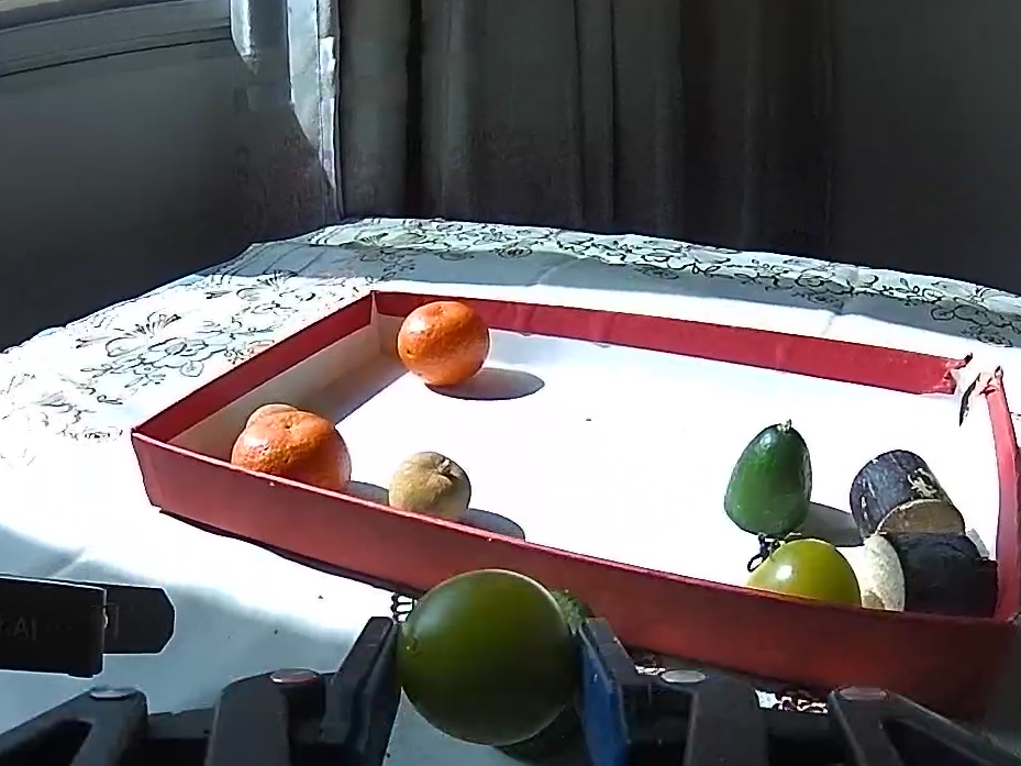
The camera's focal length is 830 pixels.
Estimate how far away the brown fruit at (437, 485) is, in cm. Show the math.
Real span ≈ 2.8 cm
Opposite edges: (393, 476), (470, 492)
Span in the image = √((470 − 393)² + (492 − 476)²) = 79 px
Depth = focal length × real span ÷ span in the image = 830 × 2.8 ÷ 79 = 29.4 cm
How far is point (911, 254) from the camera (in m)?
1.187
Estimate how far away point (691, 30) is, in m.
1.077
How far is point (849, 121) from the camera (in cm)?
119.1
